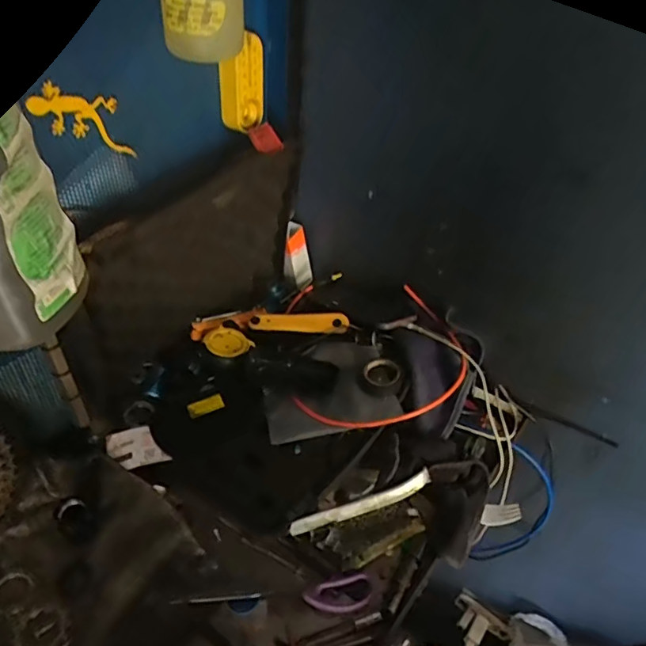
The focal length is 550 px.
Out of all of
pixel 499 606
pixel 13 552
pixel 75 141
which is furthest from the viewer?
pixel 499 606

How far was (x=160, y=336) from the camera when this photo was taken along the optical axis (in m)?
0.68

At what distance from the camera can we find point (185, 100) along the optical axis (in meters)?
0.58

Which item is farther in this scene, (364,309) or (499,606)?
(499,606)

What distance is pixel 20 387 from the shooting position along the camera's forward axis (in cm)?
57.9

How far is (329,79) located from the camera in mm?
613

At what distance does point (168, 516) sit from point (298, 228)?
424mm

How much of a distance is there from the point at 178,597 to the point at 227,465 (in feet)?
0.45

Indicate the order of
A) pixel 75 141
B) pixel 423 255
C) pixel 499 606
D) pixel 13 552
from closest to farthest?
1. pixel 75 141
2. pixel 13 552
3. pixel 423 255
4. pixel 499 606

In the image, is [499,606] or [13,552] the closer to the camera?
[13,552]

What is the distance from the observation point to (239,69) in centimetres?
59.1

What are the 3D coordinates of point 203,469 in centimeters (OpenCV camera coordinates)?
(-13.2, 16.2, 60.3)

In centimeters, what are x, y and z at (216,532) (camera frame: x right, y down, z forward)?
(-11.7, 23.0, 60.3)

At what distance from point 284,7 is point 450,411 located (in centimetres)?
50.6

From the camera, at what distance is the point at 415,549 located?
2.000 ft

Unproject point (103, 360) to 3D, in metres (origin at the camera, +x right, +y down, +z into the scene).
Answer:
(-0.232, 0.040, 0.580)

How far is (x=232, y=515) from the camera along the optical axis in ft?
1.89

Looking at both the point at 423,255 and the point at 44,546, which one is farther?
the point at 423,255

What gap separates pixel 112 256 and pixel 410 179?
0.34 metres

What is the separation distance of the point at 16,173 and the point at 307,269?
66.0 cm

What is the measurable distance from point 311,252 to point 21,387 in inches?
16.96

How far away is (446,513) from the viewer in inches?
24.32

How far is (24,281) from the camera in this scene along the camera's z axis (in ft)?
0.68
